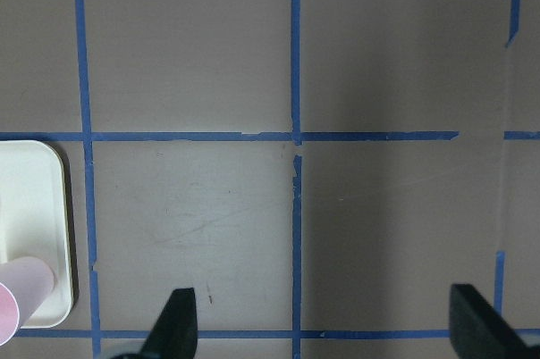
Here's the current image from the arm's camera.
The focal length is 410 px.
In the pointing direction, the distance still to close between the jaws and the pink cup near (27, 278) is 10.5 inches.
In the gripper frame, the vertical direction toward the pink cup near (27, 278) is down.
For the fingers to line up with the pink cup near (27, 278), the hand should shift 11.6 inches to the left.
